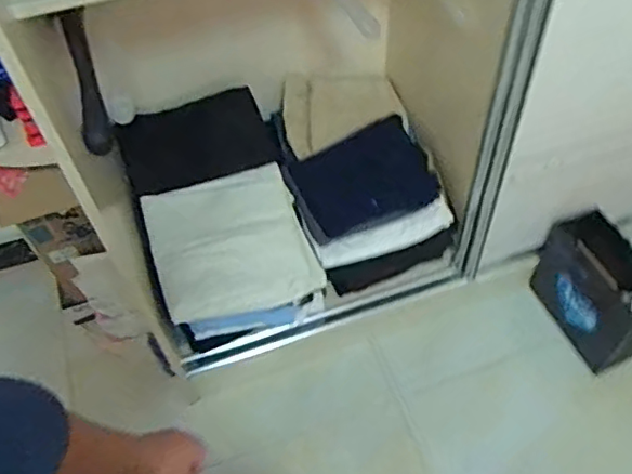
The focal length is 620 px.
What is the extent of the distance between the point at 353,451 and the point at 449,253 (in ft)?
2.02

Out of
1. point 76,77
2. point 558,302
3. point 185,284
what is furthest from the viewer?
point 558,302

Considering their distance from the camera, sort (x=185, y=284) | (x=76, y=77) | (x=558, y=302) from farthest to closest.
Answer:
(x=558, y=302), (x=185, y=284), (x=76, y=77)

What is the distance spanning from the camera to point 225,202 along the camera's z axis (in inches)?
63.61

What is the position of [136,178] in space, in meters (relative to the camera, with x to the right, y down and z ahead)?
(-0.448, -0.148, 1.572)

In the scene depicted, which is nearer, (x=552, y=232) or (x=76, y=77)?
(x=76, y=77)

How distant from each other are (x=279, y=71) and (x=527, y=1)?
906mm

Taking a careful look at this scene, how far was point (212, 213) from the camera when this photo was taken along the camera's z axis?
1.61 m

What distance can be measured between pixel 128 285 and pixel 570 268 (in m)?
1.20

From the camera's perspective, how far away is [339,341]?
1866mm

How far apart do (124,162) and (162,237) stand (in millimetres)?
205

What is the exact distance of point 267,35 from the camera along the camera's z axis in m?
1.77

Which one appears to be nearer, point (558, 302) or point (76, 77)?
point (76, 77)

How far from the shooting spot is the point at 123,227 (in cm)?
161.1

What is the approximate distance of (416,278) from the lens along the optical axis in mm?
1832

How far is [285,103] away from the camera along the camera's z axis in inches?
71.98

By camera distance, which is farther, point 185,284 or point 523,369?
point 523,369

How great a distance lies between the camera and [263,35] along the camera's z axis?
1.77 metres

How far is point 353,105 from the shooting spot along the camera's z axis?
6.587ft

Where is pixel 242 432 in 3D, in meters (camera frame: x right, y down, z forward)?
(-0.219, 0.585, 1.872)

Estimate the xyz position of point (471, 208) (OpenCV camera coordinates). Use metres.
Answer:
(0.400, -0.074, 1.595)

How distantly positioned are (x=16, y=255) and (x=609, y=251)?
6.315ft

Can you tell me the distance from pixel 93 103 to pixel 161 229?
45.0 cm
